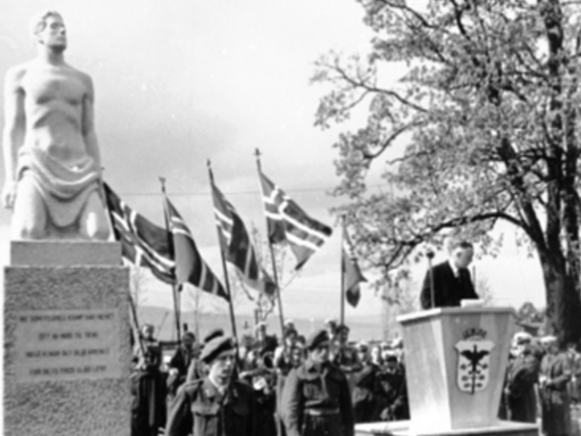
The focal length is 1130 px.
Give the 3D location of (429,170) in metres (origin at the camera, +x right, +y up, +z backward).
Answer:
(2.65, 0.91, -21.35)

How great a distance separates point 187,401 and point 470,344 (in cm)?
319

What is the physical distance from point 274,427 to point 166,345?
12.7m

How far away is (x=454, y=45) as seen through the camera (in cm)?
2111

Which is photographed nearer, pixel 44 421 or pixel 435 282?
pixel 44 421

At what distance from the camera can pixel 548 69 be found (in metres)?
21.1

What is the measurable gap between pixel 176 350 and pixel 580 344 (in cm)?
943

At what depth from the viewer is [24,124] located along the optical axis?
8.70 m

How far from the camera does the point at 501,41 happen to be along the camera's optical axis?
2075 centimetres

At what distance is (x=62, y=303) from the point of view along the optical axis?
8.16 m

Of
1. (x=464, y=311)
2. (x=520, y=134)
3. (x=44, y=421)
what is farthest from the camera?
(x=520, y=134)

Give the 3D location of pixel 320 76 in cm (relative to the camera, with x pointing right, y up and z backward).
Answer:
(61, 291, -2308)

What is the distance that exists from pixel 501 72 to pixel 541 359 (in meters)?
5.96

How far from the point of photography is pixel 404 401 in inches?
602

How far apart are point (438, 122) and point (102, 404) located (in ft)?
45.7

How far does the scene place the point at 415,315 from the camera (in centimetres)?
1031

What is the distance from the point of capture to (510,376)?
621 inches

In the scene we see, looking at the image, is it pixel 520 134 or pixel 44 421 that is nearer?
pixel 44 421

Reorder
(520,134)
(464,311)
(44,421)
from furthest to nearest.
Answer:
(520,134) → (464,311) → (44,421)

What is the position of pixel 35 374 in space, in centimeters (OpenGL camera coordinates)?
(-182, -112, -805)

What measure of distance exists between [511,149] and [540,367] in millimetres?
5173

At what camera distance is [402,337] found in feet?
35.1

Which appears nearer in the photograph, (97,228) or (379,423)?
(97,228)
